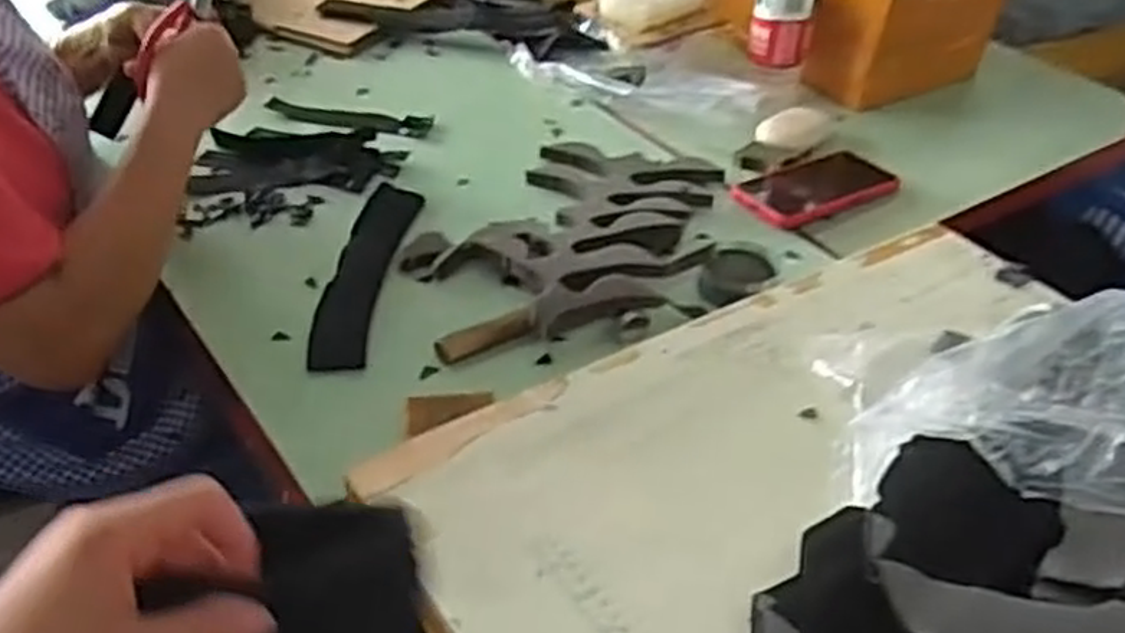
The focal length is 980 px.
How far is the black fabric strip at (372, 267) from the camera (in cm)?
86.3
